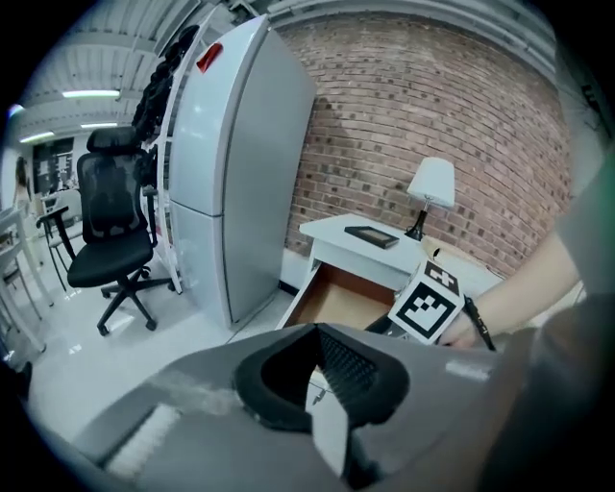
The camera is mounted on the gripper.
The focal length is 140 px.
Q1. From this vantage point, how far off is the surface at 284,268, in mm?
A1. Roughly 1167 millimetres.

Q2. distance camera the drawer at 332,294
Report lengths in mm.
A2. Roughly 491 millimetres.

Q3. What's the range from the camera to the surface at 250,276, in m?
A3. Roughly 0.787 metres.

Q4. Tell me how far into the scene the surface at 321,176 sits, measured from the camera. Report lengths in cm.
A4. Roughly 83.5 centimetres.

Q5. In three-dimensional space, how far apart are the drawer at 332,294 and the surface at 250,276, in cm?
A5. Roughly 51.2 centimetres.

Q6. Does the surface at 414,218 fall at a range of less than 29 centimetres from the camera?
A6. No.

